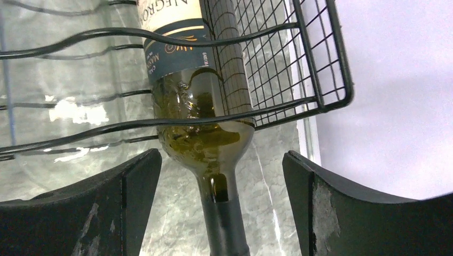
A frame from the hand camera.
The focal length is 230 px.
[request] Does the wine bottle at column 197, row 77 lie on the left-hand or right-hand side of the gripper? Format: JSON
[reply] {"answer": "left"}
